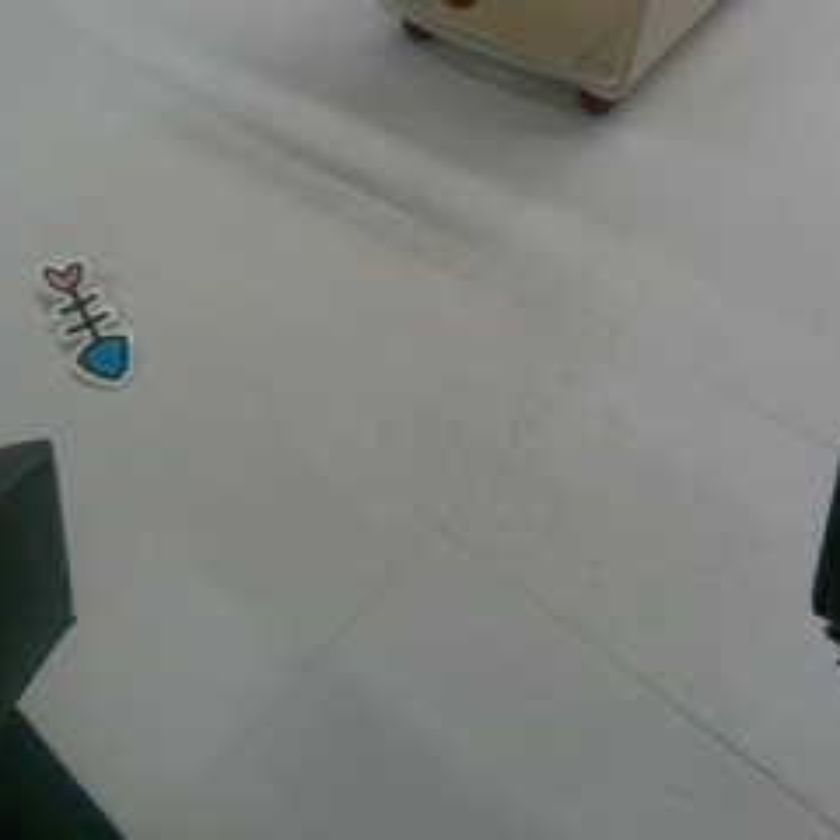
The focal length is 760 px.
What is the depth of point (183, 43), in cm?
35.5
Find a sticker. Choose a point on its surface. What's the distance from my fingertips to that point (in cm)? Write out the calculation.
Where the fingertips would meet: at (429, 463), depth ≈ 11.2 cm
Sticker: at (85, 320), depth ≈ 26.3 cm
Ahead = object depth - fingertip depth = 26.3 - 11.2 = 15.1 cm
Right of the fingertips ≈ -10.7 cm
Down from the fingertips ≈ -4.1 cm
Straight-line distance = √(ahead² + right² + down²) = √(15.1² + (-10.7)² + (-4.1)²) = 19.0 cm
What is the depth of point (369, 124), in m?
0.313
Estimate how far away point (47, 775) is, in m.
0.185
